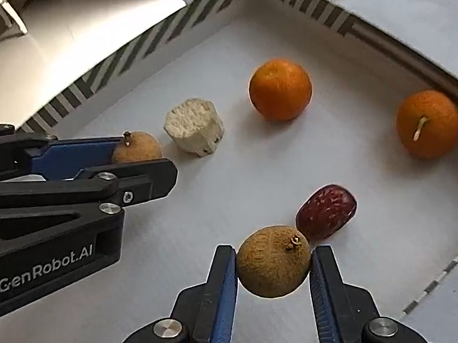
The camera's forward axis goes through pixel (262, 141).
(1) Using a camera-centered coordinate system with x forward, y right, z down, where is the red date, in millimetres?
Solution: (154, 26, 20)
